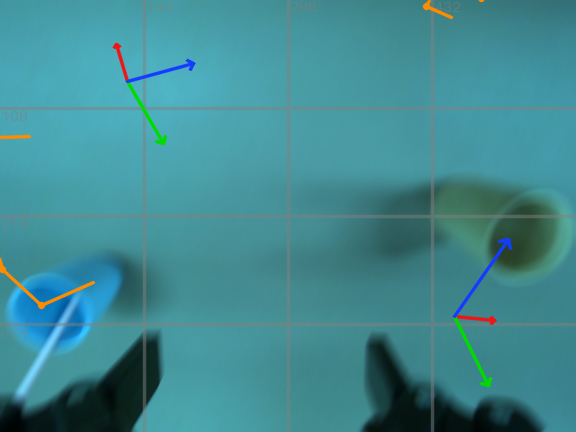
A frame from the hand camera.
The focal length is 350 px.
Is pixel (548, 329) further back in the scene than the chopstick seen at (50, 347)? yep
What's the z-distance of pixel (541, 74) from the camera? 400mm
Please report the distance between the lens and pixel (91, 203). 434mm
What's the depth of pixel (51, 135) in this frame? 414mm
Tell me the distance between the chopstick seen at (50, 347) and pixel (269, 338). 253mm
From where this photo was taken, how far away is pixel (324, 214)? 439mm
